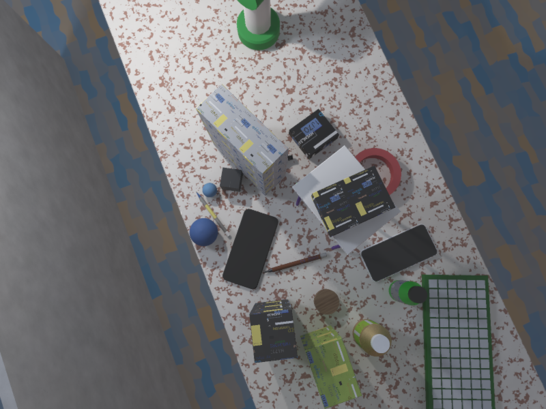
is the camera less than 1300mm away from the phone seen at <250, 249>
1: Yes
2: No
1
What's the depth to the bottle seen at <372, 337>?
1: 2333mm
2: 757mm
3: 4096mm
4: 1329mm
2
whether the box seen at <272, 331> is farther from the viewer than the ball seen at <203, 232>
1: Yes
2: No
2
So which is further, the point at <298, 373> or the point at <332, 208>?
1: the point at <298, 373>
2: the point at <332, 208>
1
How far from the camera would you say the point at <56, 234> is?
1: 1560mm
2: 1018mm
3: 664mm
2
Tell me how far into the scene the point at <223, 362> sits, measured from the camera.
1: 800mm
2: 1500mm
2
What's the range from the camera to the point at <307, 397>?
1: 845mm
2: 109mm
3: 216mm
4: 427mm
1
